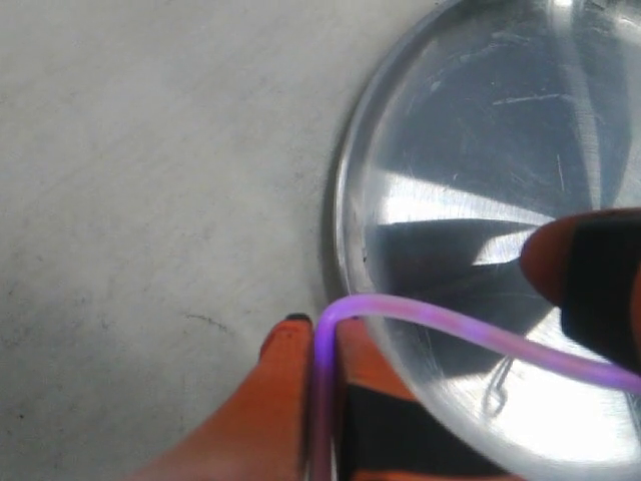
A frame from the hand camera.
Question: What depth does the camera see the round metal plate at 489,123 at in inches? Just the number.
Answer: 9.5

